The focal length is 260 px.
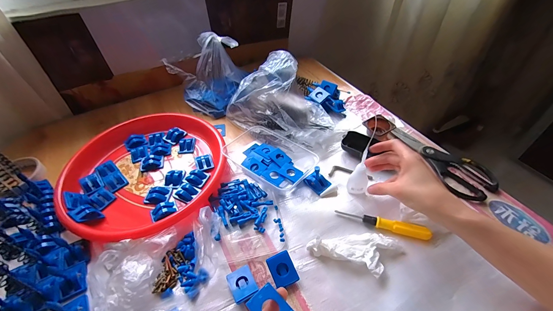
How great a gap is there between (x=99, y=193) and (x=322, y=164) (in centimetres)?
43.4

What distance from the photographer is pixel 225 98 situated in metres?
0.617

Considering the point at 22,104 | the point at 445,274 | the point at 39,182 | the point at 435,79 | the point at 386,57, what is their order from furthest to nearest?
the point at 435,79
the point at 386,57
the point at 22,104
the point at 39,182
the point at 445,274

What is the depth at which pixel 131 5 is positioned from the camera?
0.625 metres

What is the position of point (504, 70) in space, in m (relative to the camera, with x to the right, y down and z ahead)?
(1.264, -0.472, 1.419)

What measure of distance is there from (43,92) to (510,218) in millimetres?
995

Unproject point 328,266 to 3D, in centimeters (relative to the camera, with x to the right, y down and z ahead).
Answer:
(7.7, 16.5, 38.0)

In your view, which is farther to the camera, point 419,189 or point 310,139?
point 310,139

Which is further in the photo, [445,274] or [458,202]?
[445,274]

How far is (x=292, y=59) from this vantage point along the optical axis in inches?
20.90

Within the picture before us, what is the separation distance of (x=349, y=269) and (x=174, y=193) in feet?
1.057

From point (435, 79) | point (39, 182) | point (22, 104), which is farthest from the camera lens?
point (435, 79)

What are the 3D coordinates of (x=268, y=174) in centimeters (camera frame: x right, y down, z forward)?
(-1.5, 3.7, 49.2)

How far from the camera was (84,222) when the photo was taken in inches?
16.57

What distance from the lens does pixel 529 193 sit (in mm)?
1510

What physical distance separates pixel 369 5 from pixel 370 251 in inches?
39.16

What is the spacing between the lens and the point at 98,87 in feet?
2.246

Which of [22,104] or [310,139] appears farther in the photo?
[22,104]

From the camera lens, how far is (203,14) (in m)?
0.695

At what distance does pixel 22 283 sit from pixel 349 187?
19.95 inches

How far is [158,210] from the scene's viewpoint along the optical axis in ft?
1.449

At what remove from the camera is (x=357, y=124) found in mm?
589

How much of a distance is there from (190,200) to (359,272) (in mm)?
302
